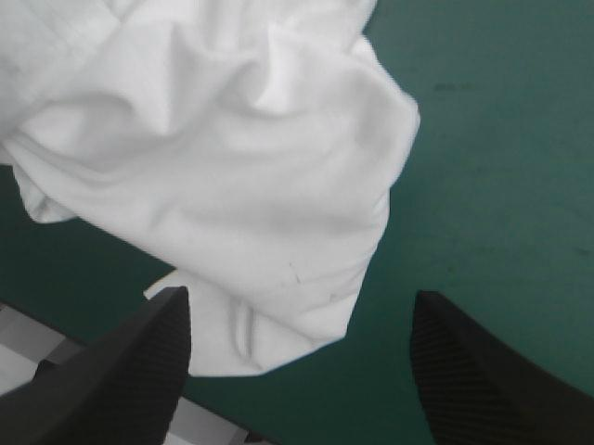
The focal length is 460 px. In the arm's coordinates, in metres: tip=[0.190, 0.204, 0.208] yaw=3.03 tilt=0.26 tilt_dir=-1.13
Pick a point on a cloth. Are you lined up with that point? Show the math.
Cloth: at (229, 134)
Spot straight below the gripper: (329, 233)
Gap right in the image ≈ -0.050 m
Gap up in the image ≈ 0.049 m
Image right, in the arm's axes = (cos(yaw), sin(yaw)) = (cos(3.03), sin(3.03)) = (-0.994, 0.111)
Image up, in the arm's axes = (-sin(yaw), cos(yaw)) = (-0.111, -0.994)
Move = gap right × image right + gap up × image up = -0.050 × (-0.994, 0.111) + 0.049 × (-0.111, -0.994) = (0.044, -0.054) m
Target = tip + move = (0.190, 0.204) + (0.044, -0.054) = (0.234, 0.150) m
Length of the move = √(0.044² + (-0.054)²) = 0.070 m
Lined up (within 0.02 m)? 0.070 ≥ 0.02, so no
